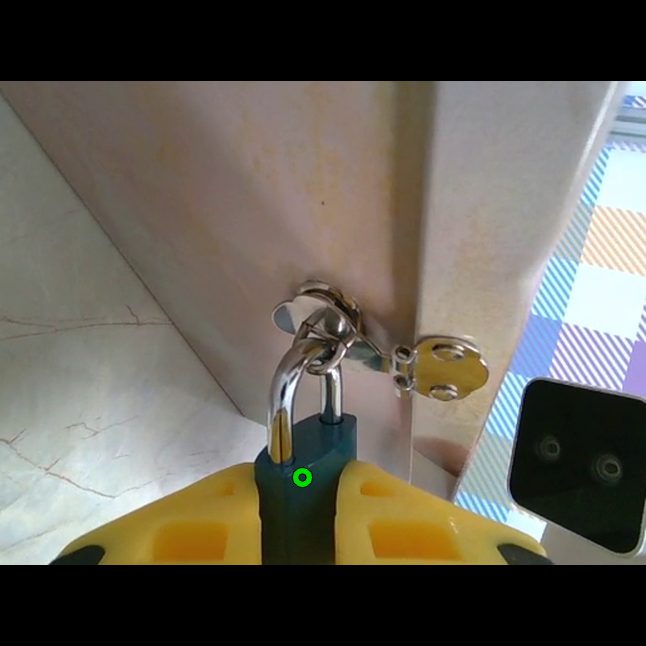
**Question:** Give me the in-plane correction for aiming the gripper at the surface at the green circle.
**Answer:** The planar move that aligns the end effector with the surface at the green circle is 0.0 inches right and 0.5 inches up.

